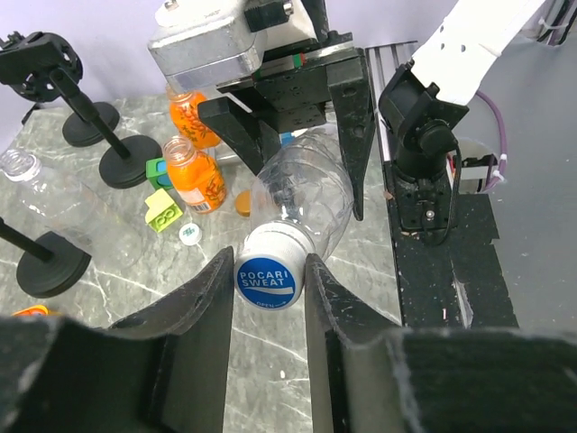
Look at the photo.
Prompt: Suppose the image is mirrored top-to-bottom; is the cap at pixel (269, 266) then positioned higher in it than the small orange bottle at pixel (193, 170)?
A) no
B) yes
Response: B

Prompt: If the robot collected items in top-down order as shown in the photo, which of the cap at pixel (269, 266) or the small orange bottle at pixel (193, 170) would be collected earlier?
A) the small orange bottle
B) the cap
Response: A

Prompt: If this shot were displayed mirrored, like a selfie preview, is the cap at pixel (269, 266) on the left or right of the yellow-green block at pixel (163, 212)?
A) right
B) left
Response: B

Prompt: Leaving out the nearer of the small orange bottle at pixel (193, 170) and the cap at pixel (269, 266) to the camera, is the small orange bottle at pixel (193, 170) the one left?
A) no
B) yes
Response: B

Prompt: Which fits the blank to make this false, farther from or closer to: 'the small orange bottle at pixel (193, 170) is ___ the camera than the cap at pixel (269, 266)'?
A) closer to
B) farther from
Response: A

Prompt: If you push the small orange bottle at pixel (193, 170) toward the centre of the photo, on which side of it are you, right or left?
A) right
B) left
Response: B

